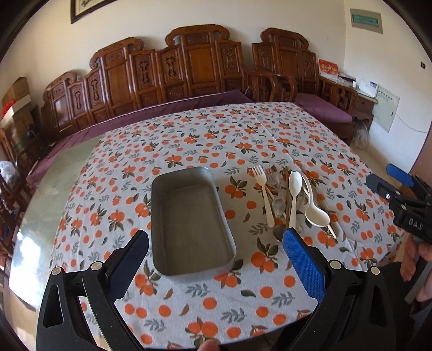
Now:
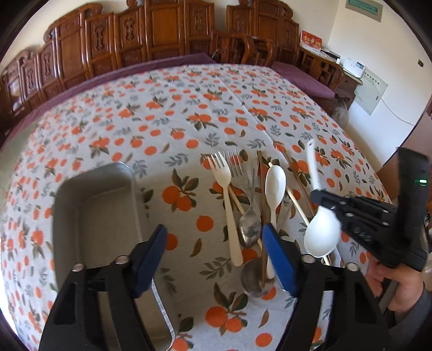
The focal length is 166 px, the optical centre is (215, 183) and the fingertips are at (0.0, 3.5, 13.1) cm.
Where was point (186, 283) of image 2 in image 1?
[240, 236]
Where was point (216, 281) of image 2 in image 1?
[258, 236]
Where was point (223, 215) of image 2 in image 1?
[262, 200]
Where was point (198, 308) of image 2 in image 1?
[246, 253]
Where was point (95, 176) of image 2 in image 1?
[183, 174]
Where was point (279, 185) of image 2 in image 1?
[298, 183]
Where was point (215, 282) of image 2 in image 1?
[258, 237]
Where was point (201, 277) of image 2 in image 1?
[249, 234]
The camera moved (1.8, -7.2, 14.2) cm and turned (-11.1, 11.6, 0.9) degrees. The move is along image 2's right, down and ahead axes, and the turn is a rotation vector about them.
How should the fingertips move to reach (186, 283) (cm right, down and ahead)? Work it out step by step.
Match in image 1: (240, 236)
Lens distortion: too large to triangulate
Estimated depth: about 15.9 cm
Right of the camera: about -3.3 cm
Down from the camera: about 11.1 cm
Offset = (right, down, depth) - fingertips = (-3.3, 11.1, 15.9) - (0.0, 3.5, 13.1) = (-3.3, 7.6, 2.8) cm
Between the fingers? no
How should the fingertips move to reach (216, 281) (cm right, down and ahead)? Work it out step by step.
Match in image 1: (258, 236)
Lens distortion: too large to triangulate
Estimated depth: about 16.3 cm
Right of the camera: about 0.1 cm
Down from the camera: about 11.0 cm
Offset = (right, down, depth) - fingertips = (0.1, 11.0, 16.3) - (0.0, 3.5, 13.1) = (0.1, 7.5, 3.2) cm
Between the fingers? no
